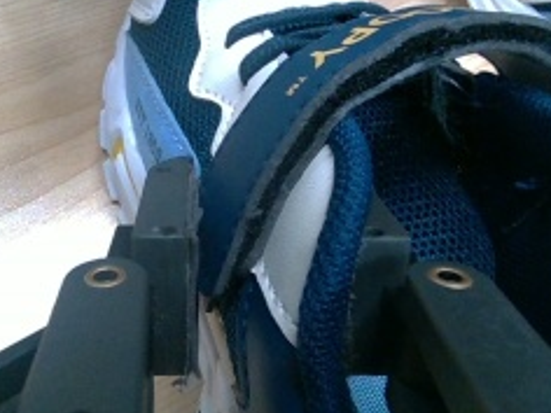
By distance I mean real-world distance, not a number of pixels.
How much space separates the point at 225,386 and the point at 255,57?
2.71 inches

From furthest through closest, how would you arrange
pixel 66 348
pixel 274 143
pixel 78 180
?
pixel 78 180, pixel 274 143, pixel 66 348

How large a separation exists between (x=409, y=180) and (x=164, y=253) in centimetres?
6.1

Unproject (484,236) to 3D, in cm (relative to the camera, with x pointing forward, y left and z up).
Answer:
(11.0, -4.3, -0.6)

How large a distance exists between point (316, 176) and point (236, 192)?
0.045 feet

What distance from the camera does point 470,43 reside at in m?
0.090

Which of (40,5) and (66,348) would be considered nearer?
(66,348)

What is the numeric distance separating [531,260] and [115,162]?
0.355 feet

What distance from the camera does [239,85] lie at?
11.4 centimetres

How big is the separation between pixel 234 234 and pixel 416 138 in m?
0.054

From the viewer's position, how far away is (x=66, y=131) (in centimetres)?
16.2

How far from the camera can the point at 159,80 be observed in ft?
0.415

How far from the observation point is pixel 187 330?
81 mm

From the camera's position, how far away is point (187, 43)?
128mm

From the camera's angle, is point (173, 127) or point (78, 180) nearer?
point (173, 127)

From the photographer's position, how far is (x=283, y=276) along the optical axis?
85 millimetres

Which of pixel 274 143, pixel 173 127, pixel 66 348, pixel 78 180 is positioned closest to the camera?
pixel 66 348

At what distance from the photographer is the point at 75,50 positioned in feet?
0.572

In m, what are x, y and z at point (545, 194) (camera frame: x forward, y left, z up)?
(0.101, -0.050, 0.002)

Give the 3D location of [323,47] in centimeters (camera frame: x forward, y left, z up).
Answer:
(9.2, -0.8, 2.8)

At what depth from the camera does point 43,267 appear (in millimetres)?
143

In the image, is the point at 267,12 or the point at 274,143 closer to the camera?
the point at 274,143

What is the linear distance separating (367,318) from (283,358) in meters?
0.015
